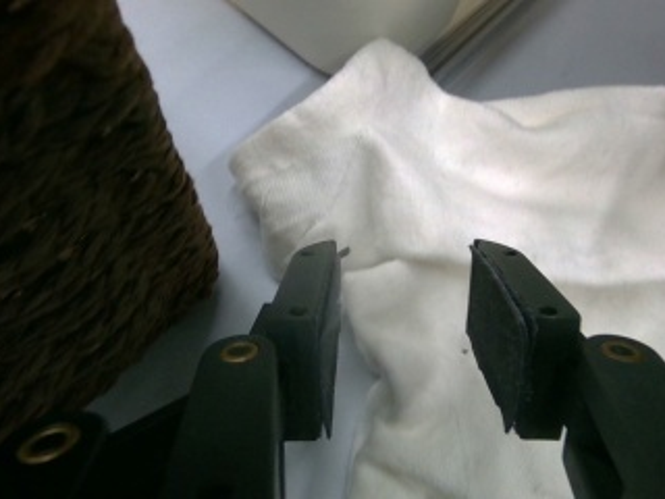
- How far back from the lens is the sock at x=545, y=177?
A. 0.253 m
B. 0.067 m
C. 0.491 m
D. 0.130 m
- D
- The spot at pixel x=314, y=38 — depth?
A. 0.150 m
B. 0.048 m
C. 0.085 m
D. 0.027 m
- A
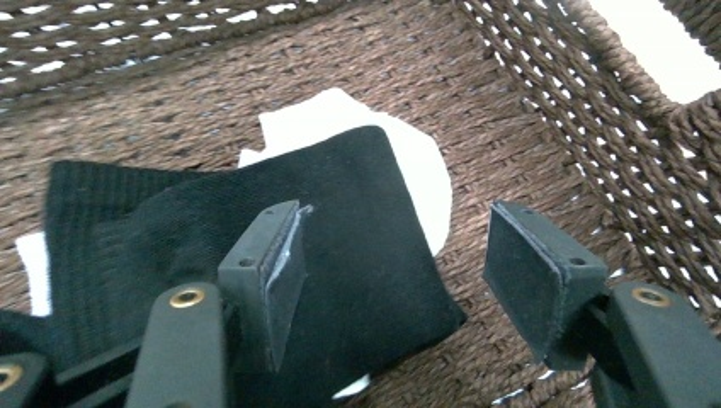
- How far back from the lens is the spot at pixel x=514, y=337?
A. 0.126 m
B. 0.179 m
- B
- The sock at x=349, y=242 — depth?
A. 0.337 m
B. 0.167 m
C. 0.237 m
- B
